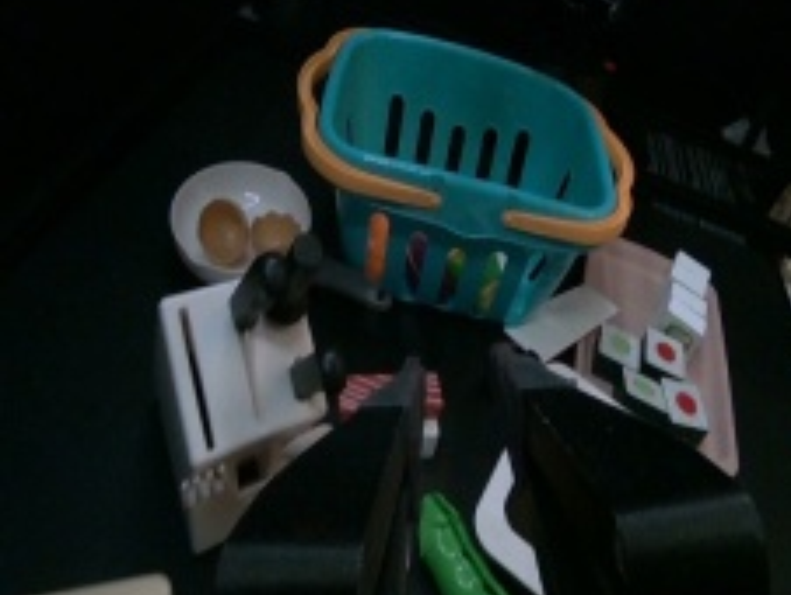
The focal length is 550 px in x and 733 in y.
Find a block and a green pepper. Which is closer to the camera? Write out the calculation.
Block: pixel (649, 390), depth ≈ 48.2 cm
Green pepper: pixel (467, 582), depth ≈ 33.3 cm
Depths: 33.3 < 48.2
Closer to the camera: green pepper
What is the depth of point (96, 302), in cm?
41.8
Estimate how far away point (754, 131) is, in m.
0.87
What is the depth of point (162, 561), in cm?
32.7
